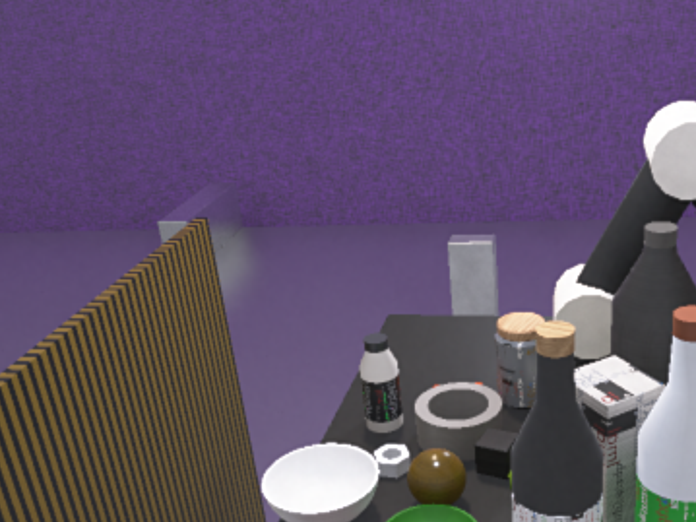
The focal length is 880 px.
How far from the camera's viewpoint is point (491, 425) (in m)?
1.032

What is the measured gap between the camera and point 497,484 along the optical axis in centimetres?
98.4

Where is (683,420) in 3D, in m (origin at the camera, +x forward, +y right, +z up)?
(0.679, 0.267, -0.126)

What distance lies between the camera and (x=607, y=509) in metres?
0.772

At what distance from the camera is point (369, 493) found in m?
0.922

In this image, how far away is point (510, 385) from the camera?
43.90 inches

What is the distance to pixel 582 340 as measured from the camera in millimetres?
958

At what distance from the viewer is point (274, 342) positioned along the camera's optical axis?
2.874 m

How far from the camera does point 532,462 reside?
0.688 meters

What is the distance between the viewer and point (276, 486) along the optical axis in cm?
98.2
